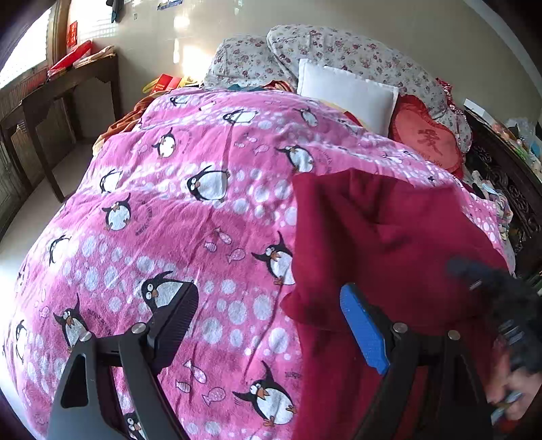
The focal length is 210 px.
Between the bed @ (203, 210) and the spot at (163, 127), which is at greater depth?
the spot at (163, 127)
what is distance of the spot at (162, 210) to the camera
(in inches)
8.2 inches
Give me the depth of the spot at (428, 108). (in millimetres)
618 millimetres
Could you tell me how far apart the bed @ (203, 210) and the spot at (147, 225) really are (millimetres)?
64 millimetres
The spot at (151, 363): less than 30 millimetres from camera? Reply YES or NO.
NO
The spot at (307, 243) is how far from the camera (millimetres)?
180 millimetres
